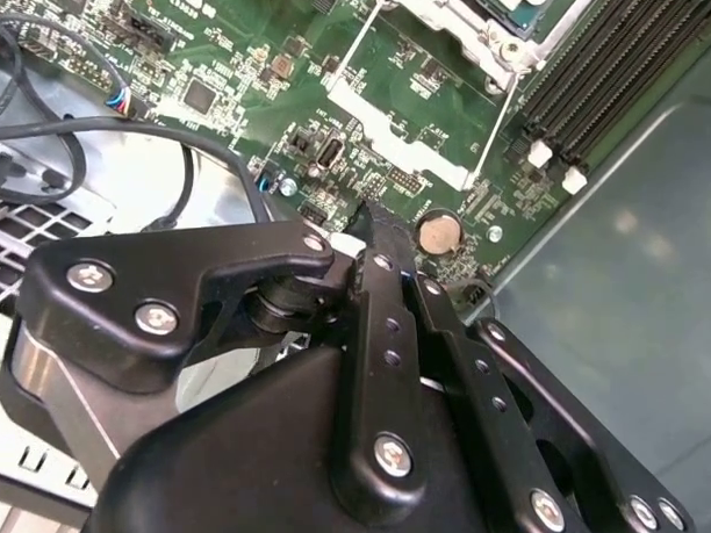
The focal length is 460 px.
Question: Report the point-to-point distance between point (307, 134) and point (381, 380). (Unit: metres)
Answer: 0.148m

Question: Where along the depth axis is point (381, 380), counting from the camera (metres)?
Answer: 0.076m

Question: camera to point (469, 196) distance pls
(Unit: metres)
Answer: 0.215m

